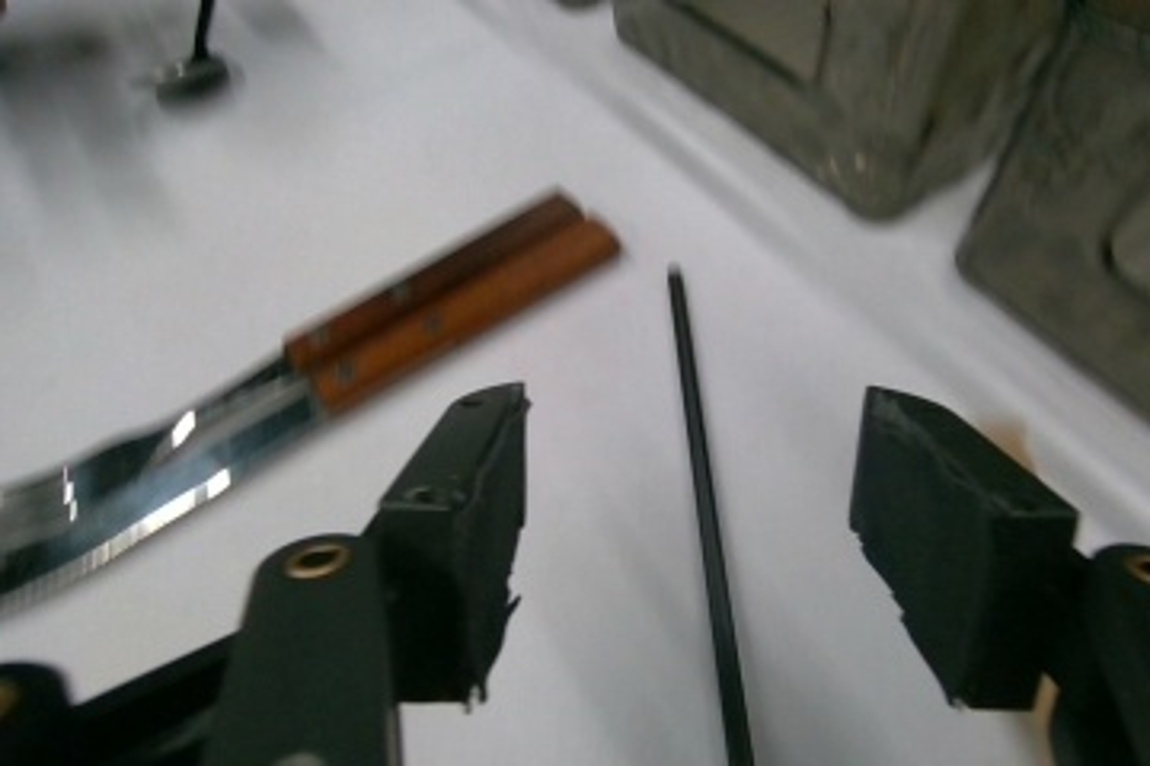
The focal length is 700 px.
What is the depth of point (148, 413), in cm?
20.2
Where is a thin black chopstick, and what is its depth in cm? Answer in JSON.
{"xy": [710, 531], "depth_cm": 16.6}
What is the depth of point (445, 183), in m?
0.245
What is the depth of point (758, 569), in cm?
16.1
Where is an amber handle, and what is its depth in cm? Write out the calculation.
Pixel: (563, 256)
Edge pixels: (316, 394), (608, 229)
Apparent size = √((608 - 316)² + (394 - 229)²) = 335 px
True size ≈ 9.6 cm
Distance = focal length × true size / apparent size = 700 × 9.6 / 335 = 20.1 cm
